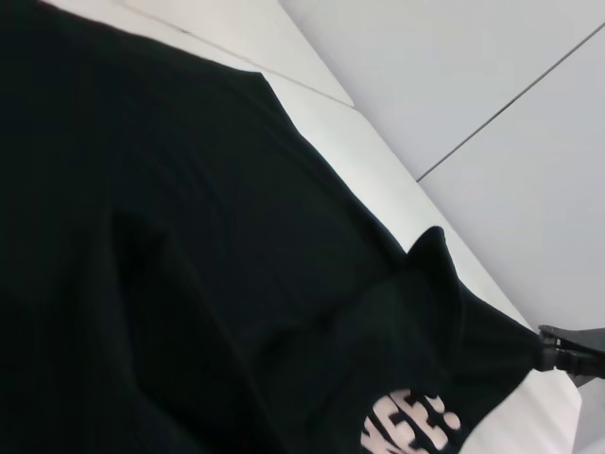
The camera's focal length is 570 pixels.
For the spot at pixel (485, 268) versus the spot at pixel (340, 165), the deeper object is the spot at pixel (485, 268).
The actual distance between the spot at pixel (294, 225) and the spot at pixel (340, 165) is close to 27.1 cm.
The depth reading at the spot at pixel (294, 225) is 48.4 cm.
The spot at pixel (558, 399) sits 74.3 cm from the camera.
